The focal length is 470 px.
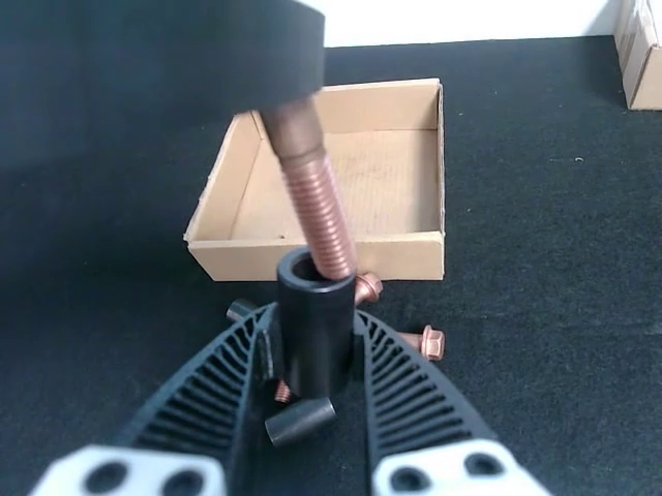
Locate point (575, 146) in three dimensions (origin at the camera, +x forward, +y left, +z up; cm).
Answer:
(34.4, -18.1, 6.9)

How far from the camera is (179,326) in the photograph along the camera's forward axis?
31.4 centimetres

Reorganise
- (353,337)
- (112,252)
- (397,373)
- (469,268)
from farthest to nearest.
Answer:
1. (112,252)
2. (469,268)
3. (353,337)
4. (397,373)

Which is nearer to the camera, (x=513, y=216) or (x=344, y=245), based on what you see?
(x=344, y=245)

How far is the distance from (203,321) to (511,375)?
0.627 feet

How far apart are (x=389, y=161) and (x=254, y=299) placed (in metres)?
0.151

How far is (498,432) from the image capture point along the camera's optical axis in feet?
0.758

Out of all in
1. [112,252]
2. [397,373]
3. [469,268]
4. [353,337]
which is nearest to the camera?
[397,373]

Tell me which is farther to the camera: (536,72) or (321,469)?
(536,72)

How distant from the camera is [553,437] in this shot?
0.224 metres

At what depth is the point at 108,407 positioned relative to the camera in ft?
0.937

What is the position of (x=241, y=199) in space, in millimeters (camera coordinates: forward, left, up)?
(365, 67, 32)

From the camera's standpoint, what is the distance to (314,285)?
111 millimetres

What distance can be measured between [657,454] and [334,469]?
0.149 m

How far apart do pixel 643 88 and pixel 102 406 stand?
422mm

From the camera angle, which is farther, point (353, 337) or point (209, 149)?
point (209, 149)

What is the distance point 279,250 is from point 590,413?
0.186 m

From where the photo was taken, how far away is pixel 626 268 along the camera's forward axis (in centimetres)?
27.3

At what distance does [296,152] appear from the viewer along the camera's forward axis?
92mm

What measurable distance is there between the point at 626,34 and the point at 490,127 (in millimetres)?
128

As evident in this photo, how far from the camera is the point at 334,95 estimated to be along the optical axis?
14.89 inches

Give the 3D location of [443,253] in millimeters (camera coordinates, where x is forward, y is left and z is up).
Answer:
(279, -69, -7)

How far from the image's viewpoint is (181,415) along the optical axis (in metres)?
0.089
